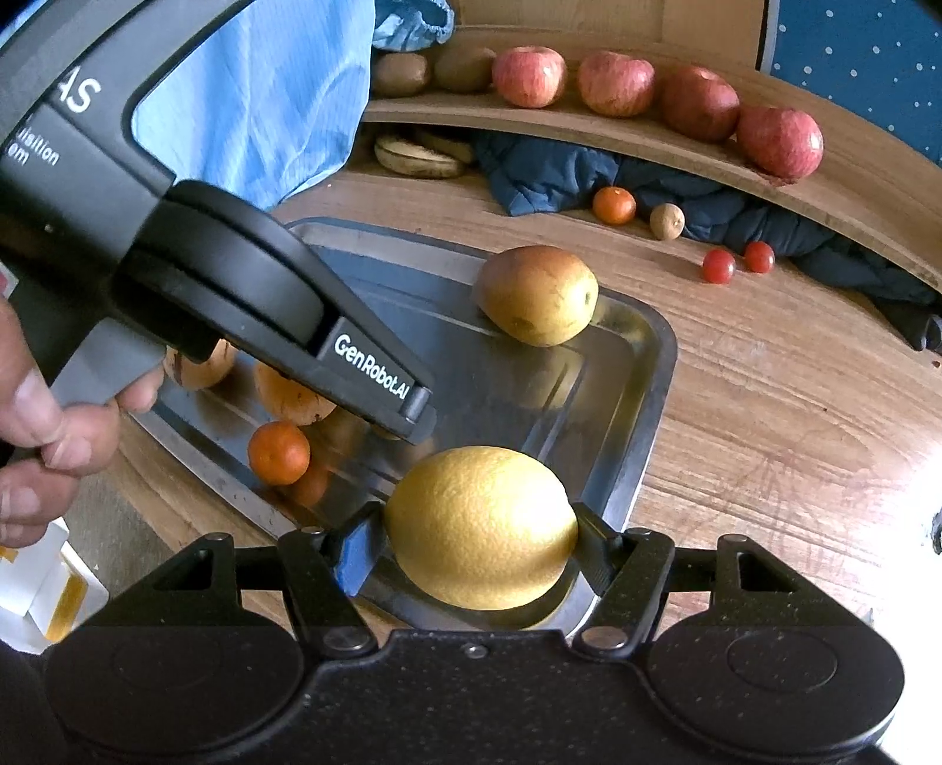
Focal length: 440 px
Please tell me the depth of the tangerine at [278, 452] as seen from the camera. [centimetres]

about 18.4 centimetres

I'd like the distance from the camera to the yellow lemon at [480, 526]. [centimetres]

about 10.9 centimetres

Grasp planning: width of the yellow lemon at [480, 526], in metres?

about 0.051 metres

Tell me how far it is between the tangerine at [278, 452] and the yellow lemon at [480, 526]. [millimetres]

about 118 millimetres

